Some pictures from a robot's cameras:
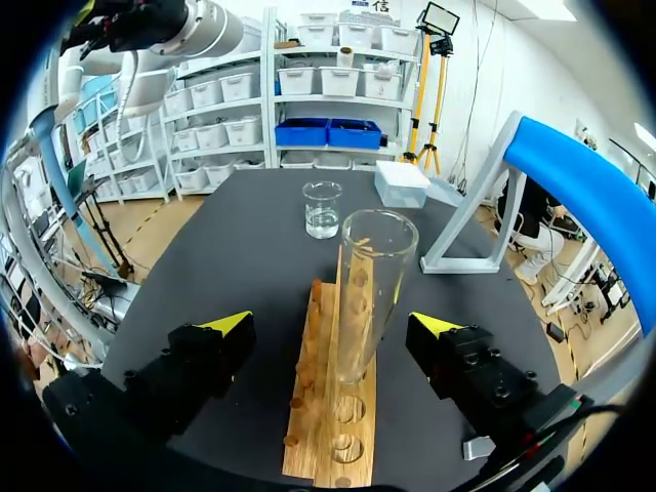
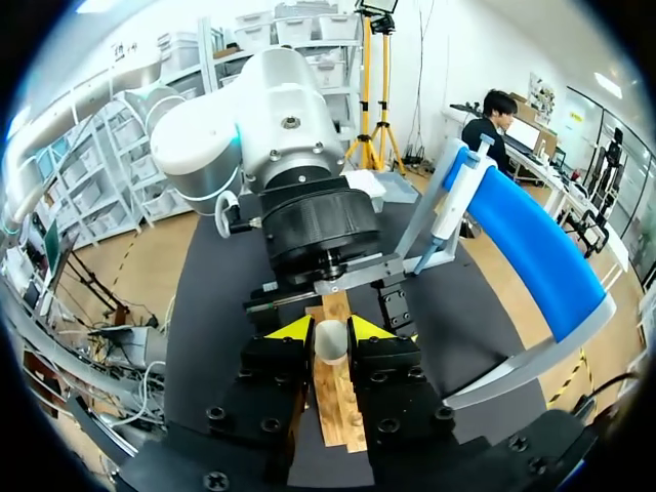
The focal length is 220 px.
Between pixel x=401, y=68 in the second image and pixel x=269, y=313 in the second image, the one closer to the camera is pixel x=269, y=313 in the second image.
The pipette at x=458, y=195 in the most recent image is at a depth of 0.220 meters.
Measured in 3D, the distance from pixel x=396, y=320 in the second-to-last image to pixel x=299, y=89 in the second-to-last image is 1.743 meters.
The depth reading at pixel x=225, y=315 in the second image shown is 0.366 meters.
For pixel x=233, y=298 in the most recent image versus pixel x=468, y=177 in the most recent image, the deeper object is pixel x=233, y=298 in the most recent image.
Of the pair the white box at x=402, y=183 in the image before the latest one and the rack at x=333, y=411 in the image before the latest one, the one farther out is the white box.
